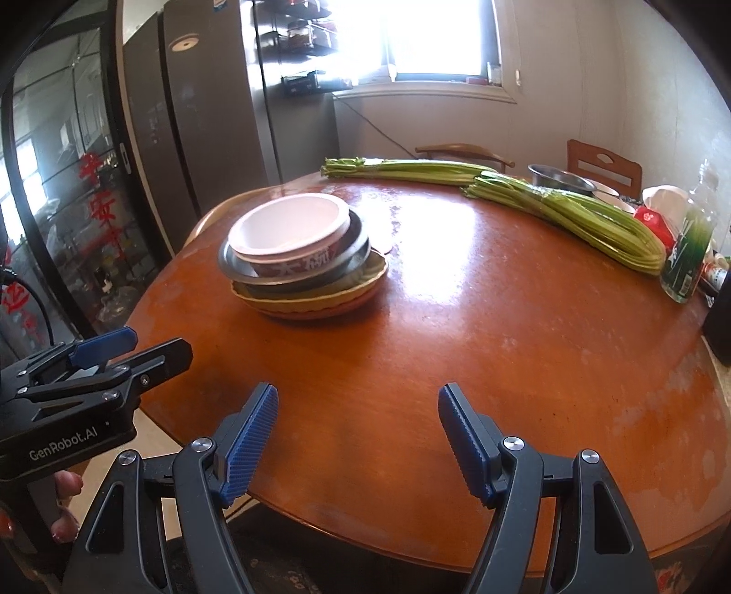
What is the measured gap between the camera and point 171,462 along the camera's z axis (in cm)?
6.6

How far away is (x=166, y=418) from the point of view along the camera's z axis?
185mm

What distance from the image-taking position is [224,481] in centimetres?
6.2

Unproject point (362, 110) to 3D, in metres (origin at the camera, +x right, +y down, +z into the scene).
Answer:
(0.010, -1.030, 1.170)

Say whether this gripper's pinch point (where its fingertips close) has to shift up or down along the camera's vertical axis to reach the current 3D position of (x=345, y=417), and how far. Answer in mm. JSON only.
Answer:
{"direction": "down", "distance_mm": 36}

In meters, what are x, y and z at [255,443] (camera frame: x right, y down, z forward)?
(-0.037, 0.046, 0.088)

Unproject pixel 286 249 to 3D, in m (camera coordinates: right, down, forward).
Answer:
(-0.054, -0.045, 0.195)

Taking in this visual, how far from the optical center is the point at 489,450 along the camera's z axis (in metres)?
0.070

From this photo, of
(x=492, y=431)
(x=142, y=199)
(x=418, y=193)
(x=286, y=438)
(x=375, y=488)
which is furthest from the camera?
(x=142, y=199)

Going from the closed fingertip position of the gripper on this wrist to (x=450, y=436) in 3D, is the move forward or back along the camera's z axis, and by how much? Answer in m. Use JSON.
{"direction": "back", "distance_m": 0.031}

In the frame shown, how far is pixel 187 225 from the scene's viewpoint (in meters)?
1.207

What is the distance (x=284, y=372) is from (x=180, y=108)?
1.248 m

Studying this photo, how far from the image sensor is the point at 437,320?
247 millimetres

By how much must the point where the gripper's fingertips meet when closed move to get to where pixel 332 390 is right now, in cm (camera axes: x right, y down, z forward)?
(-2.2, 2.1, 7.4)

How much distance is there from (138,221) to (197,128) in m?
0.925

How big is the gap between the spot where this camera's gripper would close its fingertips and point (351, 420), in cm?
6.5

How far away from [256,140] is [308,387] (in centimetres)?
93.0

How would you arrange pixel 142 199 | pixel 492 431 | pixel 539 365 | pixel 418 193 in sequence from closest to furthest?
pixel 492 431 → pixel 539 365 → pixel 418 193 → pixel 142 199

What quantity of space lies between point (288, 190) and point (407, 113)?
3.137 ft

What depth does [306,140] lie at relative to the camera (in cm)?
103.9

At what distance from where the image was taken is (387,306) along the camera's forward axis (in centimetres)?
26.8

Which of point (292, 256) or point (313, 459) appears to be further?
point (292, 256)

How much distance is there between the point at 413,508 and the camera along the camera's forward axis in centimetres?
13.3

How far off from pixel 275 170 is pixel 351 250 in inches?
35.44

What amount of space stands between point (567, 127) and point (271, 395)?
1575 millimetres

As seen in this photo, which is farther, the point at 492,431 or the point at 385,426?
the point at 385,426

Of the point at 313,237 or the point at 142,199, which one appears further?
the point at 142,199
